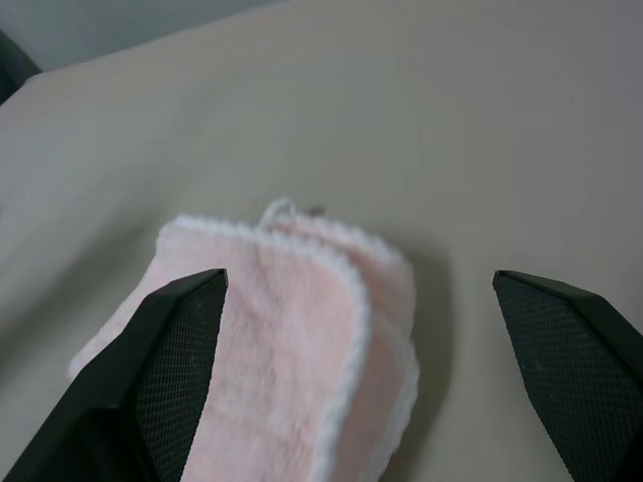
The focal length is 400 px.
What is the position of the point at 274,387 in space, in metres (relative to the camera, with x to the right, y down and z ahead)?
(-0.021, 0.067, 0.182)

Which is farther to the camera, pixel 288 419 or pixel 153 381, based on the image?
pixel 288 419

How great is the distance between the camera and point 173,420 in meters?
0.07

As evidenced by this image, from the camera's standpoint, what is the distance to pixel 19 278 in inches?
13.33

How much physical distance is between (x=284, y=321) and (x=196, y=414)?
0.12 meters

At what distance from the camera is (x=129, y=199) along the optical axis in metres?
0.35

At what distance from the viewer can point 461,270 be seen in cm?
19.2

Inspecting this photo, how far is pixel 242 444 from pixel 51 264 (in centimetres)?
26.1

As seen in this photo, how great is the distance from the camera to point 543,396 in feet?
0.27

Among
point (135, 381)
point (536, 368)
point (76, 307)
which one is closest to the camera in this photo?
point (135, 381)

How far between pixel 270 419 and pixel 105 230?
244mm

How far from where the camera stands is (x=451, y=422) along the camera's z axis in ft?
0.51

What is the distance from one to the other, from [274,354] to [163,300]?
0.12 metres

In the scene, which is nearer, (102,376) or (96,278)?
(102,376)

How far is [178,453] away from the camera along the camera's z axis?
0.07m

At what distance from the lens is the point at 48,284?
1.051 feet

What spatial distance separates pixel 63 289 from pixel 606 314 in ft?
1.14

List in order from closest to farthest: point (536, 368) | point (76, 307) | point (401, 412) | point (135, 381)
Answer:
1. point (135, 381)
2. point (536, 368)
3. point (401, 412)
4. point (76, 307)

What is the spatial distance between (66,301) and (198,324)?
277mm

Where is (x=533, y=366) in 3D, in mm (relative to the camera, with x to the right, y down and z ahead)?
(45, 27, 86)

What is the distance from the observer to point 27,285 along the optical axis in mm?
329

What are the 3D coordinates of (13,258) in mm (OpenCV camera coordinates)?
(-284, 16, 362)

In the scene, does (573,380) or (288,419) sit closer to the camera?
(573,380)
